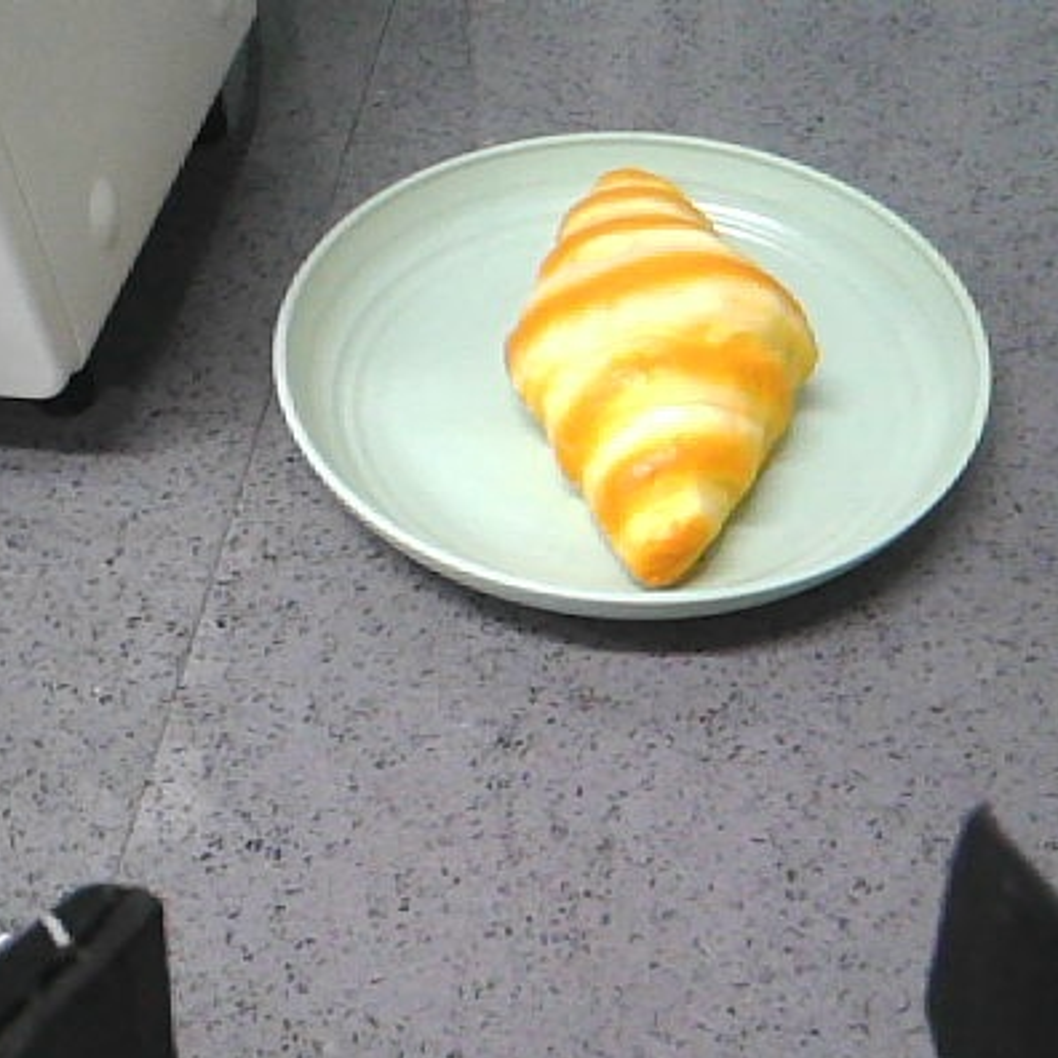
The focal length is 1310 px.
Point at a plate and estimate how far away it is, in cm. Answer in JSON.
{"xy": [404, 412], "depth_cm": 38.0}
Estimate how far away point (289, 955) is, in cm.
28.2
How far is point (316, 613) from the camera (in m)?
0.340
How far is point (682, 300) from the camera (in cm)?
33.9
